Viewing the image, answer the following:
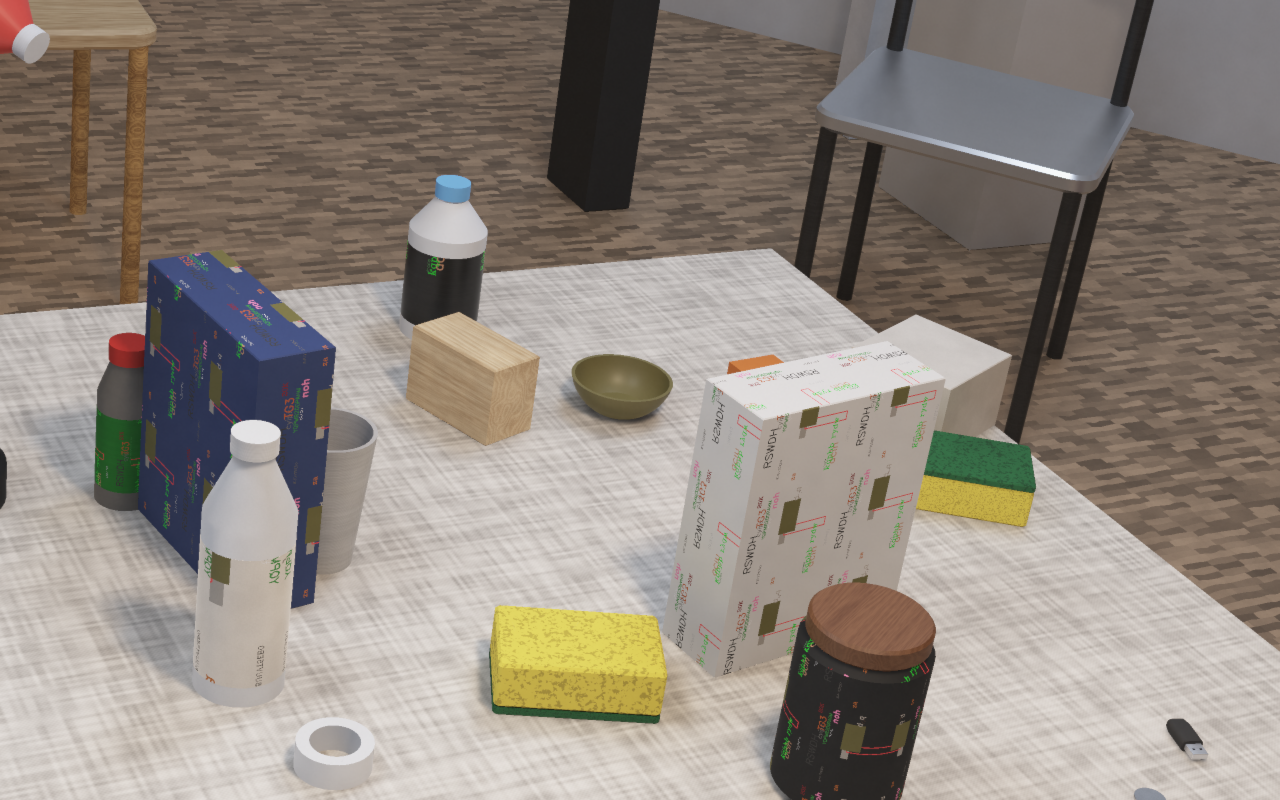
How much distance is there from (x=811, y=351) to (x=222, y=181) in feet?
7.01

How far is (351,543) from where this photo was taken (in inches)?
60.60

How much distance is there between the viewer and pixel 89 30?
313.6cm

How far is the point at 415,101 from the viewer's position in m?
4.40

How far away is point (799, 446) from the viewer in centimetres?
143.3

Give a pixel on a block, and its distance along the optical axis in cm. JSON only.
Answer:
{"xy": [472, 378], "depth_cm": 172.6}

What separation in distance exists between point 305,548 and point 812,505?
1.135 ft

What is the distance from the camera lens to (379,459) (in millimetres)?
1695

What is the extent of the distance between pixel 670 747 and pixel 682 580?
13.5cm

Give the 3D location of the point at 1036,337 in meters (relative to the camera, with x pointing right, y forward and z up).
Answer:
(0.604, 3.304, 0.095)

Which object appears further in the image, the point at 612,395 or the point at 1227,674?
the point at 612,395

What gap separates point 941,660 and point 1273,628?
1.61 metres

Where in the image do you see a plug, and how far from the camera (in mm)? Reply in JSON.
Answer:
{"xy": [1186, 738], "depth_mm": 1492}

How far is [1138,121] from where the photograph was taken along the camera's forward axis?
192.93 inches

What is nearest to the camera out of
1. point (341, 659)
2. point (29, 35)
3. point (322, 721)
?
point (322, 721)

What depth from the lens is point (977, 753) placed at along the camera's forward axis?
1457 mm

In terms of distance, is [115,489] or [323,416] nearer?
[323,416]

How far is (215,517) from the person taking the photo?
1332 mm

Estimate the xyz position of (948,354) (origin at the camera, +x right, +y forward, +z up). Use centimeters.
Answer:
(26.4, 185.2, 3.9)
